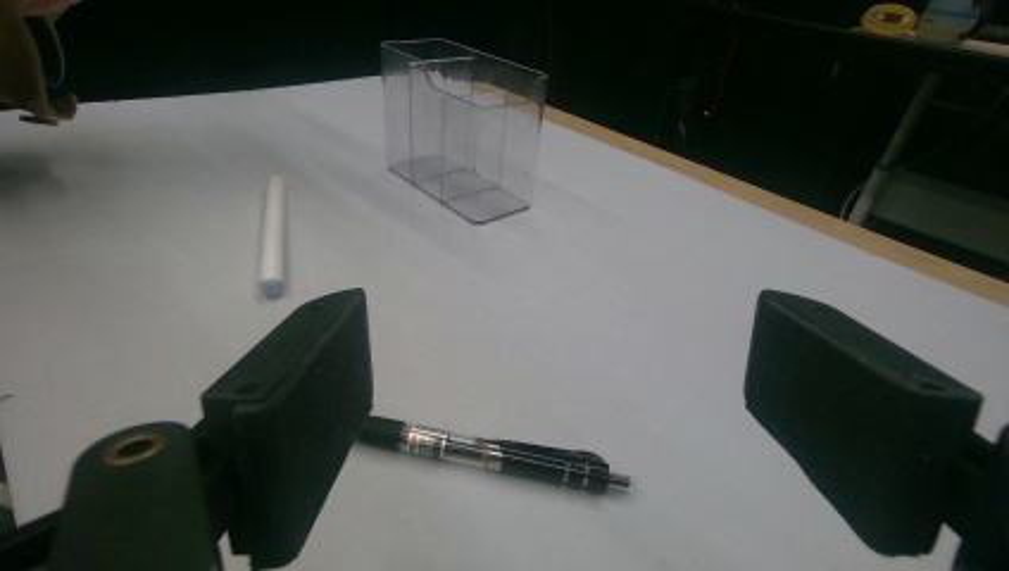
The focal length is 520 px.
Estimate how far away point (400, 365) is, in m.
0.251
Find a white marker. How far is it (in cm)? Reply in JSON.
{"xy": [274, 205], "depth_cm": 35.1}
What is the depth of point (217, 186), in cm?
38.9
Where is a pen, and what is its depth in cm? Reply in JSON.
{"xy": [572, 469], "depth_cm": 20.2}
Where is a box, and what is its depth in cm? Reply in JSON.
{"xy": [431, 158], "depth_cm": 38.4}
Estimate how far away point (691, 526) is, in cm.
19.5
